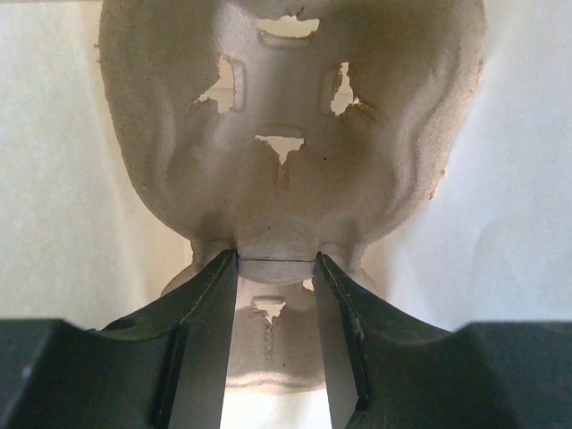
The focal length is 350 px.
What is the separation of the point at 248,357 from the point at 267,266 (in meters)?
0.048

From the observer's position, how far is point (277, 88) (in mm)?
125

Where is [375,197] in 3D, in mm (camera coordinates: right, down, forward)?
(36, -8, 130)

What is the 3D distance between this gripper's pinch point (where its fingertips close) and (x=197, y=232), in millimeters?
36

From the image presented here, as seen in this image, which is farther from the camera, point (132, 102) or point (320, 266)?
point (320, 266)

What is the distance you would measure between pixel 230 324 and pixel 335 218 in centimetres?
5.6

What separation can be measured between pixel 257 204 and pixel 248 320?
2.40 inches

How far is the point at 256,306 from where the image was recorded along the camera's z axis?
163mm

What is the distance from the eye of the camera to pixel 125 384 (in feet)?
0.161

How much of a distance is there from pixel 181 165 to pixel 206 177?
1.4 centimetres

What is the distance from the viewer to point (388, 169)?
0.121 meters

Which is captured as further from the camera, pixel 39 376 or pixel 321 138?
pixel 321 138

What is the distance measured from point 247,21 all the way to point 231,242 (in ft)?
0.253

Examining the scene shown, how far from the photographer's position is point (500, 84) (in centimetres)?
21.7

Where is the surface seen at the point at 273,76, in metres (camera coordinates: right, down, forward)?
(-0.002, -0.049, 0.121)

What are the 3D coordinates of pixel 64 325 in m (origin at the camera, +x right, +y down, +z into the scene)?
(-0.022, 0.011, 0.035)

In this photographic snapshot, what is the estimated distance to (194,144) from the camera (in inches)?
4.73

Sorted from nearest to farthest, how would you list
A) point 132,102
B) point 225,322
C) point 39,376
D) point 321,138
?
point 39,376, point 132,102, point 225,322, point 321,138

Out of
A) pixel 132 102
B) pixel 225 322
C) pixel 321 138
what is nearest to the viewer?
pixel 132 102

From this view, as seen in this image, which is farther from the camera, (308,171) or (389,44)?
(308,171)

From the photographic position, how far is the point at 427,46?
0.309 ft

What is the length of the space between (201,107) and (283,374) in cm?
11.8

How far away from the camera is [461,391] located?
0.038 metres

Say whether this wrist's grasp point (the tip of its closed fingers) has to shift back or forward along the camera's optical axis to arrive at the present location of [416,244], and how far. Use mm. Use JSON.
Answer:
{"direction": "forward", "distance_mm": 114}

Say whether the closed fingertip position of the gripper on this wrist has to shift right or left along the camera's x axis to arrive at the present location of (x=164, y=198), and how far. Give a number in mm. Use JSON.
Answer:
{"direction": "left", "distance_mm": 37}

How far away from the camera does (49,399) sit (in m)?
0.034

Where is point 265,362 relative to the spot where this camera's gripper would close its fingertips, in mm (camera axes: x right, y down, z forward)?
(-5, 47, 8)
